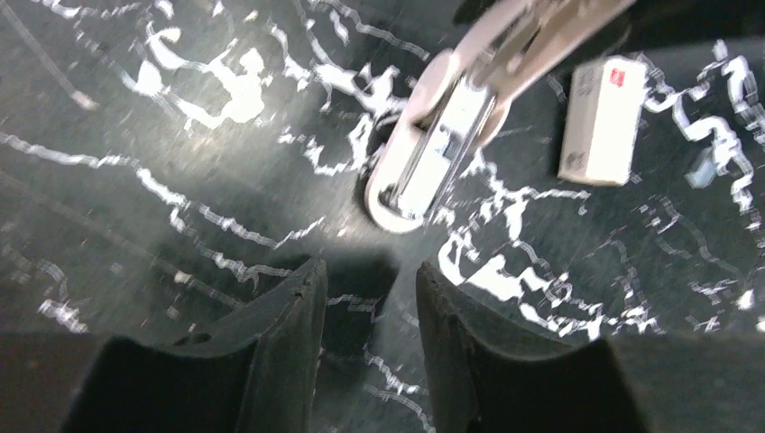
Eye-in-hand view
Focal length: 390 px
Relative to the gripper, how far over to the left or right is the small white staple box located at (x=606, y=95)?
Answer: right: 106 millimetres
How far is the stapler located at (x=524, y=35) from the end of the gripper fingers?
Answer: approx. 93 millimetres
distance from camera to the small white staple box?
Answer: approx. 173 millimetres
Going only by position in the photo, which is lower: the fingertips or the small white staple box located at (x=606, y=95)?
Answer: the fingertips
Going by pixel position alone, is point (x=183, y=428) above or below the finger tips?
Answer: below
